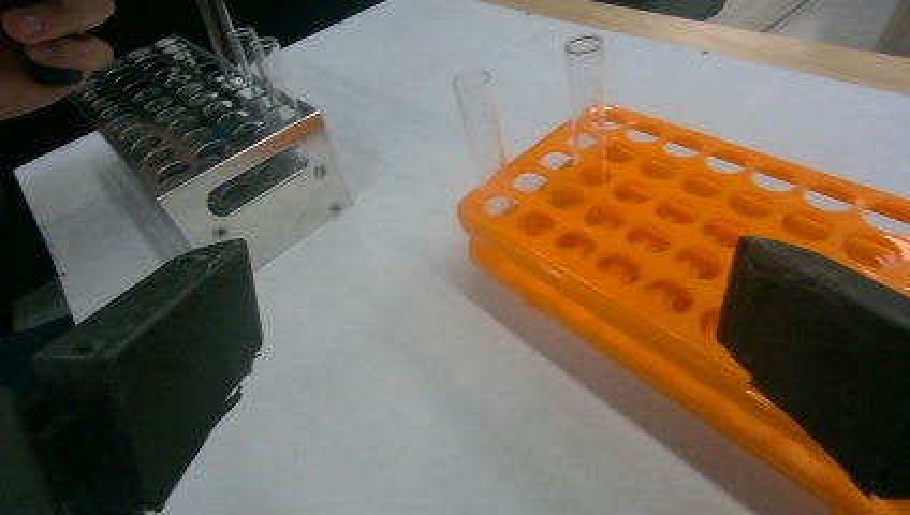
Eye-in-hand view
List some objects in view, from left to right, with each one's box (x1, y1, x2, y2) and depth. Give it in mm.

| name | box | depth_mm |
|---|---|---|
| silver metal tube rack | [71, 36, 352, 268] | 256 |
| clear glass test tube | [228, 26, 258, 84] | 259 |
| clear glass test tube | [249, 36, 298, 120] | 256 |
| clear glass test tube | [453, 69, 507, 195] | 184 |
| orange test tube rack | [459, 107, 910, 513] | 201 |
| clear glass test tube | [564, 34, 607, 185] | 187 |

